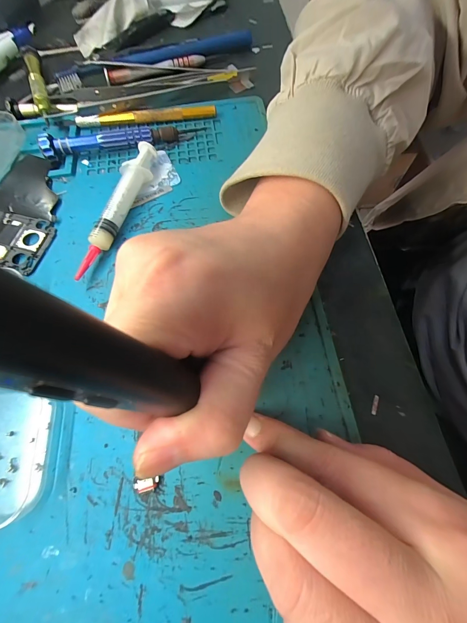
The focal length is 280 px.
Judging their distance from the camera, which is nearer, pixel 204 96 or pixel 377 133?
pixel 377 133

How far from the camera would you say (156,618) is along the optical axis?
0.383 ft

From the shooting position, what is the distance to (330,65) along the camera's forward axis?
0.145 metres

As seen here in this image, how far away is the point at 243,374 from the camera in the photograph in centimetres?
9.8

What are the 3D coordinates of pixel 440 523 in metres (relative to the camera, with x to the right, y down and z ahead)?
(0.064, 0.066, 0.087)

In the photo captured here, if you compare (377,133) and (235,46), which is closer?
(377,133)

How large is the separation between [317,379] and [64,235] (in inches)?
7.56

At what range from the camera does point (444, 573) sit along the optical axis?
0.256ft

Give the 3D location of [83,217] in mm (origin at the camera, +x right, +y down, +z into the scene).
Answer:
(-108, -67, 201)

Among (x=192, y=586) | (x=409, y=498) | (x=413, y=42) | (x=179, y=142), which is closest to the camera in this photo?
(x=409, y=498)

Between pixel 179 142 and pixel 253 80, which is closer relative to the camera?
pixel 179 142

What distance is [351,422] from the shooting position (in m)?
0.143

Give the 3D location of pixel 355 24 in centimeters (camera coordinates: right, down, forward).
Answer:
(6.4, -15.1, 14.7)

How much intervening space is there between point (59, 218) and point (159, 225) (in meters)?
0.073

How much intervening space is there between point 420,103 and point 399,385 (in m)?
0.166

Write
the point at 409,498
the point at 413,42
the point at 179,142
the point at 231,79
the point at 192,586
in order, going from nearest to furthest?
the point at 409,498
the point at 192,586
the point at 413,42
the point at 179,142
the point at 231,79

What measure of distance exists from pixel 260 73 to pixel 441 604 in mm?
356

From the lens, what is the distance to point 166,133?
22.3 cm

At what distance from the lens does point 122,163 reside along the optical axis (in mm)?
224

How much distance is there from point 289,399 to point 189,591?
0.093 m

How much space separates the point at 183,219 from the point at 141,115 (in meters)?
0.111

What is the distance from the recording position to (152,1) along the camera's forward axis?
300mm

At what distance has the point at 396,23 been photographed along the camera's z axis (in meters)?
0.140
